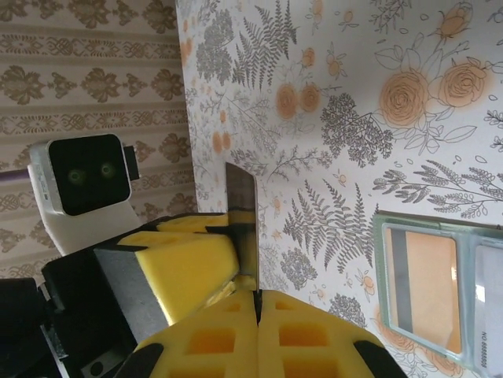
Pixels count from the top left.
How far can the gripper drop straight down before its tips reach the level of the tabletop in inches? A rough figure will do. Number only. 7
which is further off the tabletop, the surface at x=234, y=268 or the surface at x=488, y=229 surface at x=234, y=268
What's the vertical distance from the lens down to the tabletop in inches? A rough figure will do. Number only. 9
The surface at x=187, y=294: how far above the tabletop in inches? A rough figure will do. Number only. 7
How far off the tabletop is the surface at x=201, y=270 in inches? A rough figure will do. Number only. 7
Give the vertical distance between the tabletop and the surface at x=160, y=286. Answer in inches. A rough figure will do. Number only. 8
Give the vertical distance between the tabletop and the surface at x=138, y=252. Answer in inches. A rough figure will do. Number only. 8
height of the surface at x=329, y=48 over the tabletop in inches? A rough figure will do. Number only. 0
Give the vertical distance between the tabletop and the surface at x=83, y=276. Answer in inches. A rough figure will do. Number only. 9
